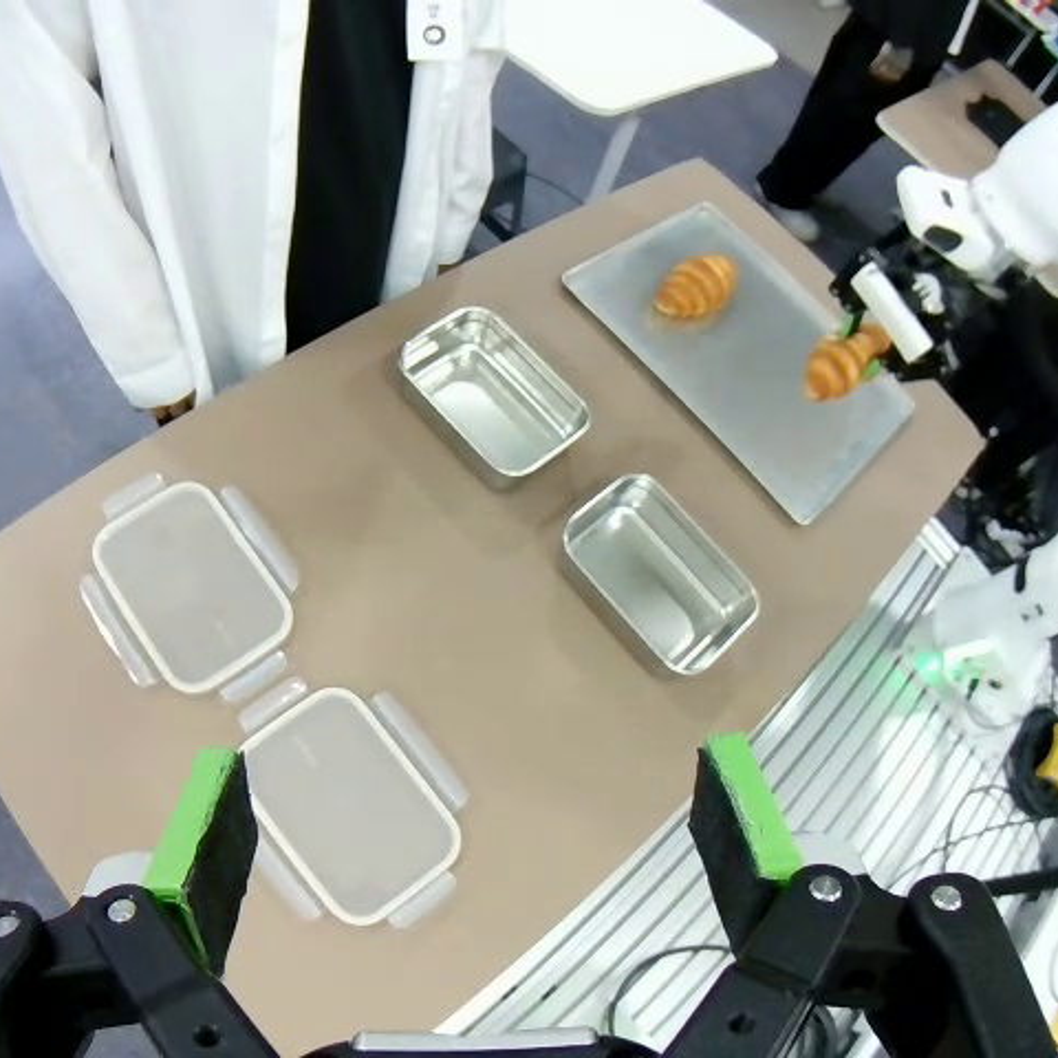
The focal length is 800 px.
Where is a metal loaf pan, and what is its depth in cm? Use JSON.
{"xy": [677, 600], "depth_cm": 77.8}
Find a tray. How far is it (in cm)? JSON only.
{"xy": [735, 369], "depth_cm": 92.0}
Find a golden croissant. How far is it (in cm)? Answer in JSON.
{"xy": [702, 285], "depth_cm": 91.1}
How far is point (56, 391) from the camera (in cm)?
169.3
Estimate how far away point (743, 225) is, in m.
1.040
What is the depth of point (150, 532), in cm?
70.5
